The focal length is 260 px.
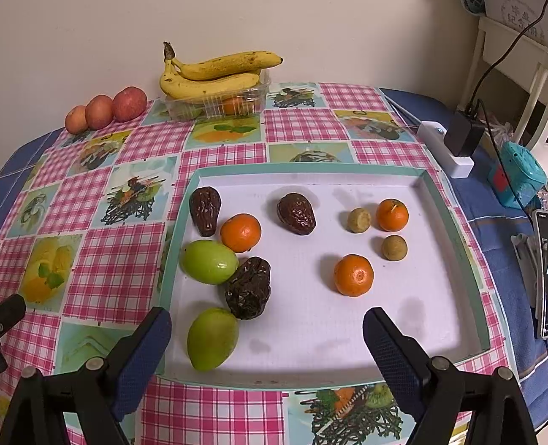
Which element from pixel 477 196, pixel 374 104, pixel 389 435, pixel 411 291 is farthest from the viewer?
pixel 374 104

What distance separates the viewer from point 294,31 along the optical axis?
431mm

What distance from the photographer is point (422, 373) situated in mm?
60

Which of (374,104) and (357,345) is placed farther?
(374,104)

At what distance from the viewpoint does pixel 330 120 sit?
405mm

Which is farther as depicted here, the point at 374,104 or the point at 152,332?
the point at 374,104

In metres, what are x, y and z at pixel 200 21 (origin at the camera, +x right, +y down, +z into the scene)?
(-0.147, -0.422, 0.402)

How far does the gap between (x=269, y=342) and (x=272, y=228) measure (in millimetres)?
120

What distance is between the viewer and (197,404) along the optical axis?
16.9 centimetres

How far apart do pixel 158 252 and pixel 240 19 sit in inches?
18.78

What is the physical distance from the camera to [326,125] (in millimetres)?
389

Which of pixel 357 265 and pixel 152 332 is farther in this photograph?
pixel 357 265

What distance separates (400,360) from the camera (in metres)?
0.070

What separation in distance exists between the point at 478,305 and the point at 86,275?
432mm

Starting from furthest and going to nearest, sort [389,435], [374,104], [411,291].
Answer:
[374,104] → [411,291] → [389,435]

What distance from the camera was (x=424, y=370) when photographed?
0.200 ft

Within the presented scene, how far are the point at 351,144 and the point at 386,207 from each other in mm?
143

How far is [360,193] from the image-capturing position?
1.002 feet

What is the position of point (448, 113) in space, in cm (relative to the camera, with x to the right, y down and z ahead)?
(41.9, -26.9, 47.8)

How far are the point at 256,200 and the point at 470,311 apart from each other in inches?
10.62

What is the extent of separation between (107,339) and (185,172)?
0.236 m

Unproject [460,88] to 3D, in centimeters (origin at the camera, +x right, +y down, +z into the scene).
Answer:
(49.9, -36.7, 49.0)

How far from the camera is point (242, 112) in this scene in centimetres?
41.5
